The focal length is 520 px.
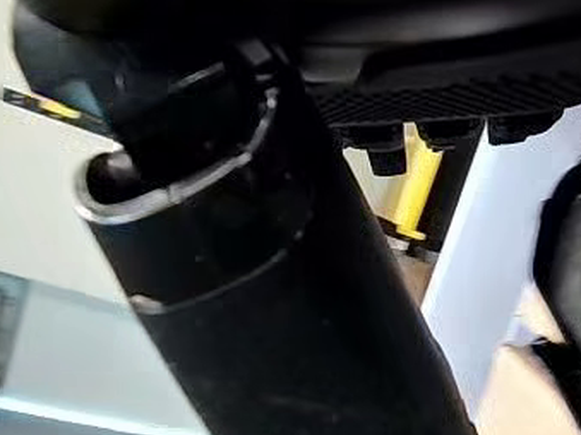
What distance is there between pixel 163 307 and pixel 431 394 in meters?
0.038

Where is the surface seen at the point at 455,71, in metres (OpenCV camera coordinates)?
(0.019, -0.017, 0.060)

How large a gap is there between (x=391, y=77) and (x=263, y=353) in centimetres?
3.7

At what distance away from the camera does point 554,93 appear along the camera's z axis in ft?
0.237

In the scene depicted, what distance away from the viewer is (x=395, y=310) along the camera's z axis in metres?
0.068

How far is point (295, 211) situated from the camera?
61 mm

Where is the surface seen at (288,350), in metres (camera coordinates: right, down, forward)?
(0.000, 0.017, 0.065)

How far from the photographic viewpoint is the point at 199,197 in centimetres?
5.8

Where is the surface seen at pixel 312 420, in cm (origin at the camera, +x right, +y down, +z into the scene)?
(0.3, 2.7, 6.8)

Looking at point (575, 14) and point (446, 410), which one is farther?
point (446, 410)

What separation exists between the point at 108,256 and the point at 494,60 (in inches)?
1.96

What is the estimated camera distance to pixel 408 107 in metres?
0.076

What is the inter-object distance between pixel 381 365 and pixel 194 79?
0.041 meters

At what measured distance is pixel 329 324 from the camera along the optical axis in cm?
6.4

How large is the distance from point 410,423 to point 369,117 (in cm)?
4.6

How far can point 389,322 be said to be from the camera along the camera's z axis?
0.067 m

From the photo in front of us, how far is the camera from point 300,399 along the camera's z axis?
0.221 ft

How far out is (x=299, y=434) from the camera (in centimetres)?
6.9
